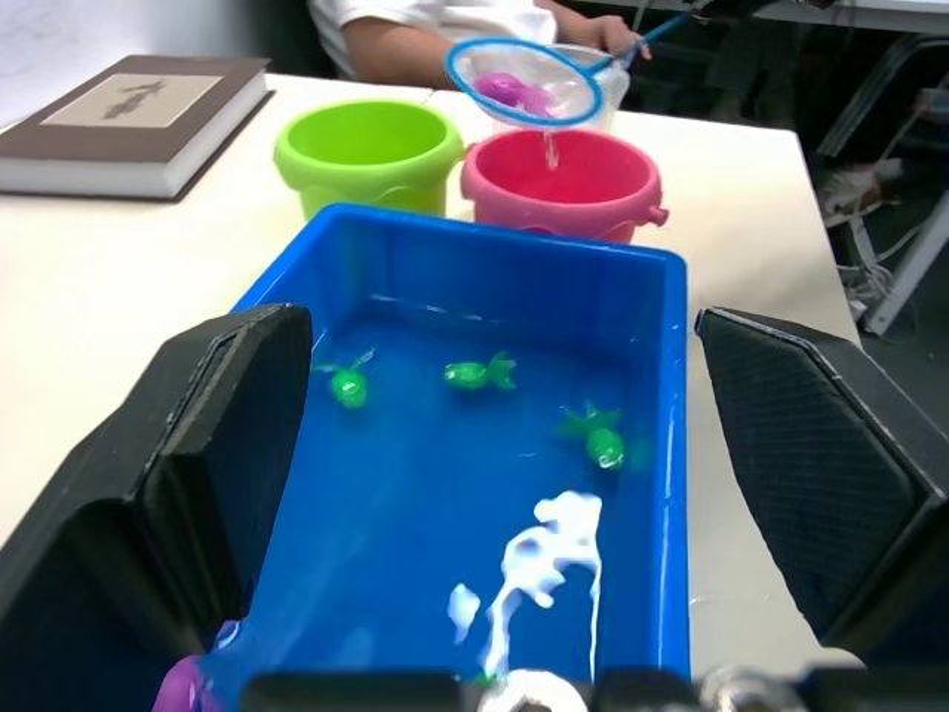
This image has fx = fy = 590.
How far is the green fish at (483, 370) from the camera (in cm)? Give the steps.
Physical size ≈ 3.5 cm
Endpoints: (445, 370), (509, 370)
Size in the image = 509 - 445 = 64 px
Distance = focal length × physical size / size in the image = 590 × 3.5 / 64 = 32.3 cm
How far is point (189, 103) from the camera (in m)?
0.558
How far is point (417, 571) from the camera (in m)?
0.237
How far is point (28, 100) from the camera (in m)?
0.638
